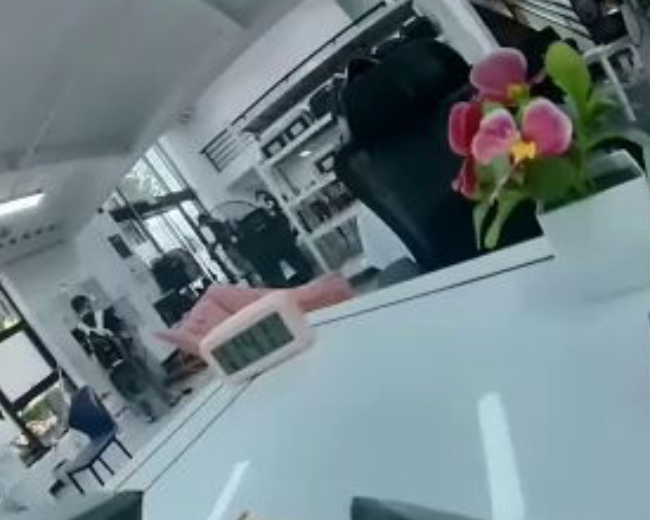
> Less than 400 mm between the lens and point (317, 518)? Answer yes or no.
yes
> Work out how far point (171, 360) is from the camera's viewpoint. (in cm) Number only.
369.8
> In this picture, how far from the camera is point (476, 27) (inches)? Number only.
158.1
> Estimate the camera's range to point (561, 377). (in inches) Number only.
6.9
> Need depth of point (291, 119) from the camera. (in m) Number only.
3.150
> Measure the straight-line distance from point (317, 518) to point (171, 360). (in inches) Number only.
159.8
